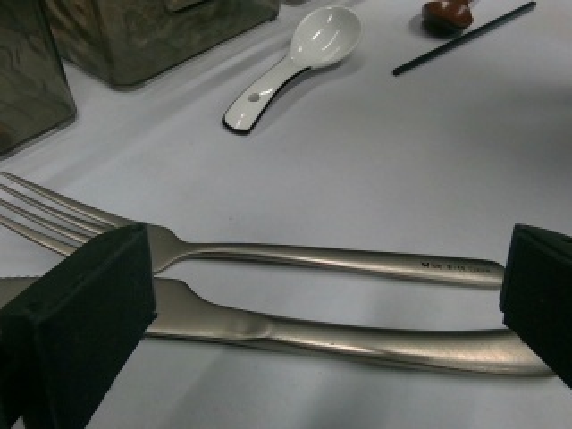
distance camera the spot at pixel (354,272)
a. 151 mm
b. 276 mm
a

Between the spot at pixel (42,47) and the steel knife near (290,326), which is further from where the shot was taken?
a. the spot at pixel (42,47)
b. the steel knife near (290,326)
a

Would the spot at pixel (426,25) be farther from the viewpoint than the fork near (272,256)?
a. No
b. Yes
b

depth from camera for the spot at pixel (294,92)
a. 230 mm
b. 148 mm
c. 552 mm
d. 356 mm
a

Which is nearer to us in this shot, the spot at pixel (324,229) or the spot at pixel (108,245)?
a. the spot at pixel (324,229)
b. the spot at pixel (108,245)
b

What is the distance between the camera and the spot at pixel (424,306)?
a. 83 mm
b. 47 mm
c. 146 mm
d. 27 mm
c

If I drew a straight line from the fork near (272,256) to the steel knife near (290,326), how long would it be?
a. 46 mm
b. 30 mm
b

